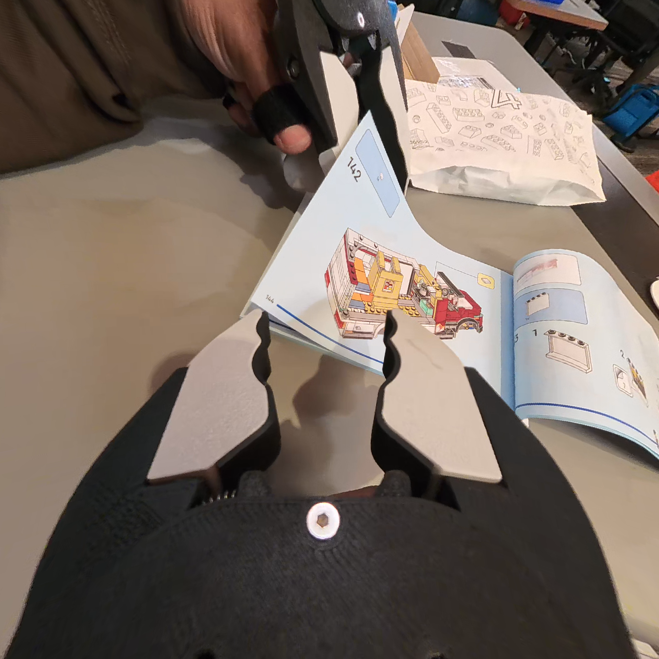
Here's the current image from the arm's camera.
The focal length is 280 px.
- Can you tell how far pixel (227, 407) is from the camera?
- ~7.7 centimeters.
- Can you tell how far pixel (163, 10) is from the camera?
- ~15.1 centimeters.
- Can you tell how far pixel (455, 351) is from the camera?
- ~19.2 centimeters.
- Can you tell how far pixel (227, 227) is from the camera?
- ~19.8 centimeters.
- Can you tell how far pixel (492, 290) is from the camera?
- ~22.4 centimeters.
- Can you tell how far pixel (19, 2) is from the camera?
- ~13.3 centimeters.
